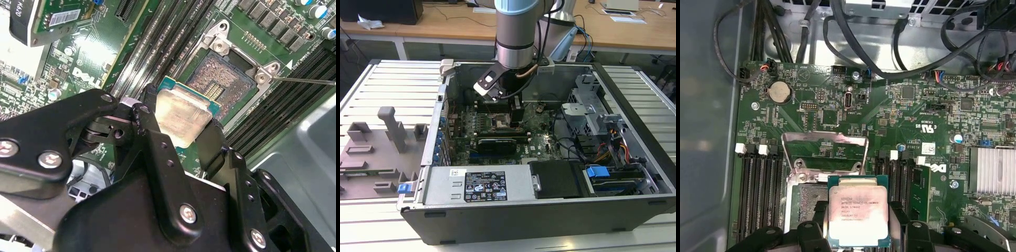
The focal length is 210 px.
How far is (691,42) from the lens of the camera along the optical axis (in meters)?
0.137

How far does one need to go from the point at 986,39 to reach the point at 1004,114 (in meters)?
0.080

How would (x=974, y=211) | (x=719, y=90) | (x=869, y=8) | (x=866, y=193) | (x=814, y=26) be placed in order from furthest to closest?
(x=814, y=26) → (x=974, y=211) → (x=719, y=90) → (x=866, y=193) → (x=869, y=8)

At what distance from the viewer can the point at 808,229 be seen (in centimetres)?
10.6

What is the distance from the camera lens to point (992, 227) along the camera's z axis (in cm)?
14.6

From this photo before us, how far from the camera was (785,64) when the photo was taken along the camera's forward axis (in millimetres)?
202

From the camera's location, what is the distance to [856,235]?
14.8cm

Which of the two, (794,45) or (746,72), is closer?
(746,72)

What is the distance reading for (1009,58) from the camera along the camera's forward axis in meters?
0.194

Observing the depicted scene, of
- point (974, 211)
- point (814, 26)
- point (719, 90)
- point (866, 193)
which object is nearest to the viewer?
point (866, 193)

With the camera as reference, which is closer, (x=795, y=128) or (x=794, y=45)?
(x=795, y=128)

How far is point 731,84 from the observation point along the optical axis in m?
0.190

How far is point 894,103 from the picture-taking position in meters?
0.202

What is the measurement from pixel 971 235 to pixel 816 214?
8.4 cm

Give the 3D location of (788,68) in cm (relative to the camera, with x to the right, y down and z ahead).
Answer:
(-5.7, -5.8, 20.2)

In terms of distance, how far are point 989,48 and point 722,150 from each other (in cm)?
28.1

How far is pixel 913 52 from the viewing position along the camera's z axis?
0.217m

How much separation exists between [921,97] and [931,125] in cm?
2.9

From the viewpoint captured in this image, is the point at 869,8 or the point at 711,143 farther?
the point at 711,143

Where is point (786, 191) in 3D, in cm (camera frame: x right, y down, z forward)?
(-5.6, 5.9, 19.5)

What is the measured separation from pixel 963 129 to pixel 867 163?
0.327ft

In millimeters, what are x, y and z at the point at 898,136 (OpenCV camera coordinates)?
(49, 8, 200)

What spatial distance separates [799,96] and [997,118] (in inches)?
7.64
